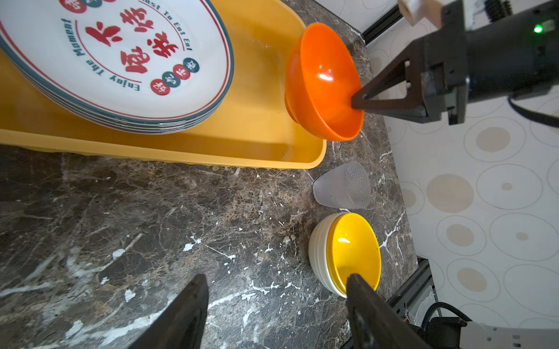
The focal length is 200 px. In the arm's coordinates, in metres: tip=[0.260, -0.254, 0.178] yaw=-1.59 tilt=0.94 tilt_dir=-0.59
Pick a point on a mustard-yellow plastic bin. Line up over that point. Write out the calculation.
Mustard-yellow plastic bin: at (251, 135)
Where the gripper would land: (187, 258)
Offset right in the image ~ 0.073 m
Offset up in the image ~ 0.163 m
Image right, in the arm's axes = (cos(yaw), sin(yaw)) = (cos(-1.59), sin(-1.59)) = (-0.019, -1.000)
Image up, in the arm's axes = (-sin(yaw), cos(yaw)) = (1.000, -0.019)
Move = offset right * image right + offset up * image up = 0.073 * (-0.019, -1.000) + 0.163 * (1.000, -0.019) = (0.162, -0.076) m
New position = tip + move = (0.260, -0.254) + (0.162, -0.076) = (0.422, -0.330) m
Distance to move = sqrt(0.162**2 + (-0.076)**2) = 0.179 m
Already lined up (within 0.02 m)? 0.179 >= 0.02, so no
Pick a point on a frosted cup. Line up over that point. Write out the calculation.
Frosted cup: at (342, 187)
Where the gripper would land: (187, 258)
Offset right in the image ~ 0.197 m
Offset up in the image ~ 0.089 m
Image right, in the arm's axes = (cos(yaw), sin(yaw)) = (cos(-1.59), sin(-1.59)) = (-0.019, -1.000)
Image up, in the arm's axes = (-sin(yaw), cos(yaw)) = (1.000, -0.019)
Move = offset right * image right + offset up * image up = 0.197 * (-0.019, -1.000) + 0.089 * (1.000, -0.019) = (0.085, -0.199) m
New position = tip + move = (0.260, -0.254) + (0.085, -0.199) = (0.345, -0.453) m
Distance to move = sqrt(0.085**2 + (-0.199)**2) = 0.216 m
Already lined up (within 0.02 m)? 0.216 >= 0.02, so no
